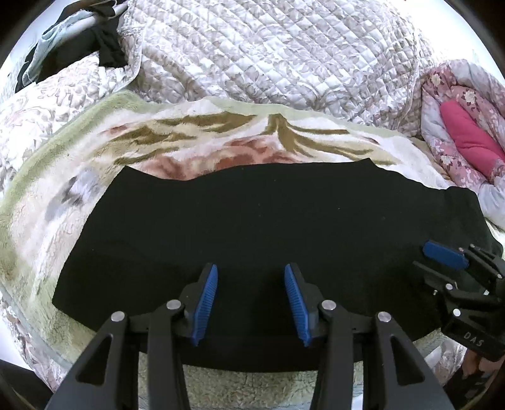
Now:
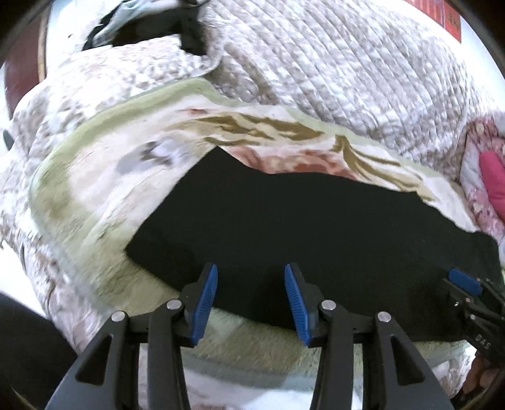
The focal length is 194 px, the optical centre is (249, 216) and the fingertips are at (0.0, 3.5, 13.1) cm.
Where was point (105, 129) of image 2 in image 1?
[33, 177]
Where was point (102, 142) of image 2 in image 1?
[31, 192]
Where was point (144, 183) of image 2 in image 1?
[59, 229]
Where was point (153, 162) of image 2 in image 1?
[68, 203]
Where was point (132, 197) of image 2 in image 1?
[52, 248]
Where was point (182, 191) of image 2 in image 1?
[95, 225]
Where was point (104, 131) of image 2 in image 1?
[32, 179]
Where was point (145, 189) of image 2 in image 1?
[62, 236]
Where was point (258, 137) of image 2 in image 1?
[176, 140]
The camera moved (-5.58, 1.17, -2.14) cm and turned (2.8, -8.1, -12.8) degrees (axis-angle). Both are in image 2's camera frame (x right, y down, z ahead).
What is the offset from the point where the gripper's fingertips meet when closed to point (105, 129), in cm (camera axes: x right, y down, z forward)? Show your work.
Same point in image 1: (33, 177)
Lens distortion: too large to triangulate
Estimated depth ≈ 19.0 cm
Right of the camera ≈ -19.7 cm
Down from the camera ≈ -11.9 cm
From the fingertips = (right, down, depth) - fingertips = (-19.7, -11.9, 19.0) - (0.0, 3.5, 13.1) = (-19.7, -15.4, 5.9) cm
If I closed now, would that point be between the fingertips? no
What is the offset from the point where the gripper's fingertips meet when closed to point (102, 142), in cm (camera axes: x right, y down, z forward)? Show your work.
Same point in image 1: (31, 192)
Lens distortion: too large to triangulate
Estimated depth ≈ 18.5 cm
Right of the camera ≈ -19.3 cm
Down from the camera ≈ -9.7 cm
From the fingertips = (right, down, depth) - fingertips = (-19.3, -9.7, 18.5) - (0.0, 3.5, 13.1) = (-19.3, -13.2, 5.4) cm
If I closed now, would that point be between the fingertips? no
